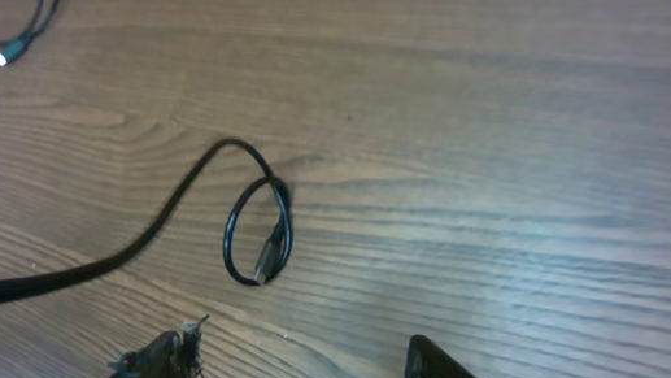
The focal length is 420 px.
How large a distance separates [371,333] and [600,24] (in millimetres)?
238

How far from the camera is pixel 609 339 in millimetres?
228

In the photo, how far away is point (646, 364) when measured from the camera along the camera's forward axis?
0.221 metres

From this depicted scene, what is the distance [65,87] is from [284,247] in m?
0.276

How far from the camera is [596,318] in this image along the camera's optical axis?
23.1cm

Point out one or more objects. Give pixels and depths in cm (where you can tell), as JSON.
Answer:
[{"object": "looped cable", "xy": [257, 234]}, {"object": "table", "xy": [514, 164], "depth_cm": 26.4}, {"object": "pale-tipped strand", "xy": [14, 50]}]

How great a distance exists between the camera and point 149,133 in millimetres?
339

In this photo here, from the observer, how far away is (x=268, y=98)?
32.0 cm

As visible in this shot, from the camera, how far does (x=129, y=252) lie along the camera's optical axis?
0.312 m

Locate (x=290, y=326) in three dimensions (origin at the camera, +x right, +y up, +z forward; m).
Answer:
(-0.030, -0.089, 0.268)

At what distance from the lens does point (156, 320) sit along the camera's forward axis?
292 millimetres

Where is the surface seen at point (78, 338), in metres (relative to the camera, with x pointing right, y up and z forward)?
(-0.197, -0.114, 0.303)

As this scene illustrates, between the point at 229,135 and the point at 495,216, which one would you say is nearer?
the point at 495,216

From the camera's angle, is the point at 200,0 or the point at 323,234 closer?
the point at 323,234

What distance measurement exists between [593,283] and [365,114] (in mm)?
168

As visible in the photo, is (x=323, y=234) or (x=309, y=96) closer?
(x=323, y=234)

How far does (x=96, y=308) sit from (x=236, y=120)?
18.1 centimetres

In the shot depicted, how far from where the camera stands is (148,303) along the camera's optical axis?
0.297 metres
